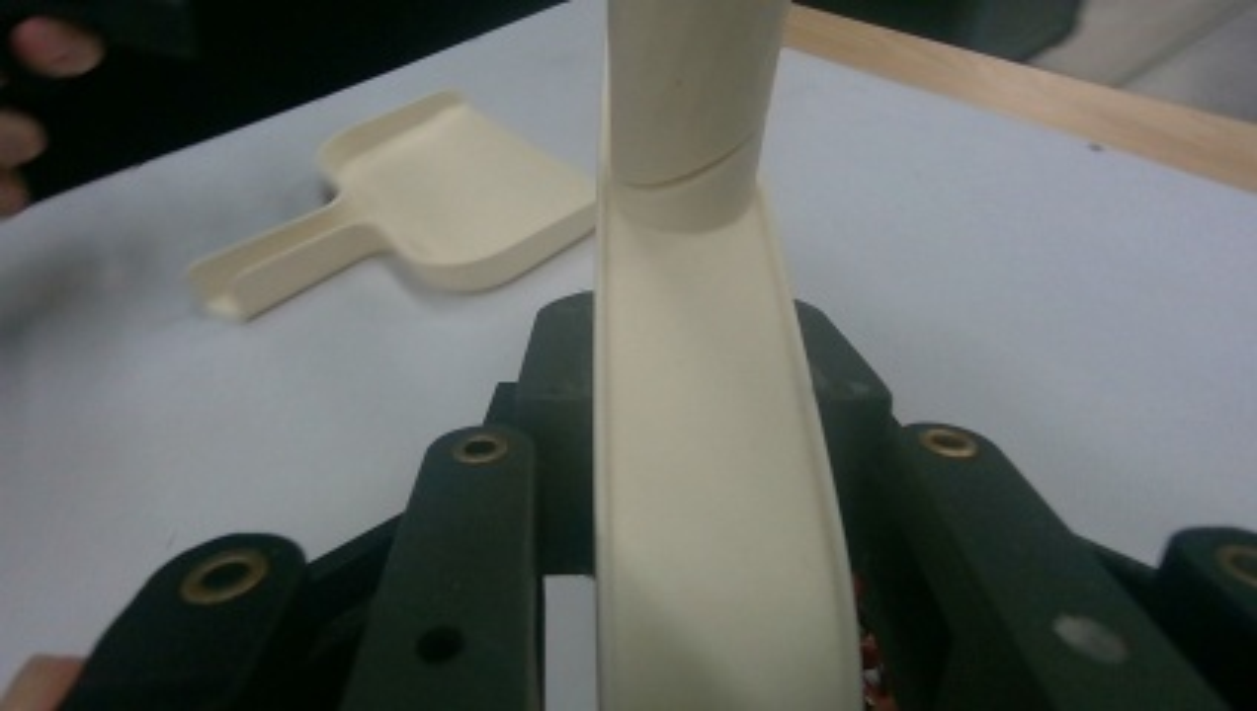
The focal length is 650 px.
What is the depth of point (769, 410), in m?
0.076
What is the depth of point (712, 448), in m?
0.073
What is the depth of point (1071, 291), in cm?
24.1
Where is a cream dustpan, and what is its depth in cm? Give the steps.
Pixel: (455, 199)
Opposite edges: (200, 295), (547, 157)
Apparent span = √((547 - 200)² + (295 - 157)²) = 373 px
True span ≈ 18.1 cm
Distance from the camera = focal length × true span / apparent span = 650 × 18.1 / 373 = 31.5 cm
